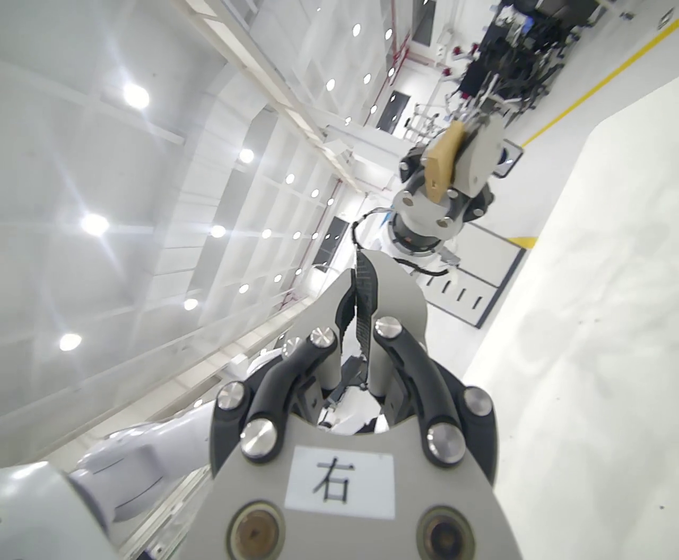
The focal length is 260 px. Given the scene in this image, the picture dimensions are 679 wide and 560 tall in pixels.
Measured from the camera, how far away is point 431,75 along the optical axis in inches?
247.16

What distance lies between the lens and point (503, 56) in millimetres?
3386

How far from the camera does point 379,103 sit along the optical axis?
6.782 metres

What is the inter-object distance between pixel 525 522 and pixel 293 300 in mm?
7522

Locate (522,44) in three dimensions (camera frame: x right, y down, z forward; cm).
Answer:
(255.8, -317.8, 335.5)

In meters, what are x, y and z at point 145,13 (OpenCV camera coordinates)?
(-2.335, -2.954, 2.579)

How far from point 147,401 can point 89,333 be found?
5.960ft

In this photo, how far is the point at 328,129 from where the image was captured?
5.709 meters

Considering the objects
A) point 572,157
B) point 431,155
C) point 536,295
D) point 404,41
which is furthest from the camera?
point 404,41

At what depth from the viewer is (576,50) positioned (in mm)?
2689

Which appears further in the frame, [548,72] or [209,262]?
[209,262]

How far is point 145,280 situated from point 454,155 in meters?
4.967

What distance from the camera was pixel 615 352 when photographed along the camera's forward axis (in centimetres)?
23.6

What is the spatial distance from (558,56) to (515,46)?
0.601m

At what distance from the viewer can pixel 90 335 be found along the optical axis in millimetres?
3465

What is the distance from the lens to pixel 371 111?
6875mm

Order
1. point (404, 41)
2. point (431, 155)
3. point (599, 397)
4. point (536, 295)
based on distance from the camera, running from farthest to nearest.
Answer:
point (404, 41) > point (536, 295) > point (599, 397) > point (431, 155)

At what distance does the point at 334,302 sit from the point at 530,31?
5.108 meters

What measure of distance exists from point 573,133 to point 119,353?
6.580 meters

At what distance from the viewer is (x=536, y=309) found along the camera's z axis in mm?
395

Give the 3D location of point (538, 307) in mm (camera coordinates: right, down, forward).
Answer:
(310, 65, 392)

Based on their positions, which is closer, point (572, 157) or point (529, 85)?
point (572, 157)

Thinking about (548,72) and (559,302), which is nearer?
(559,302)
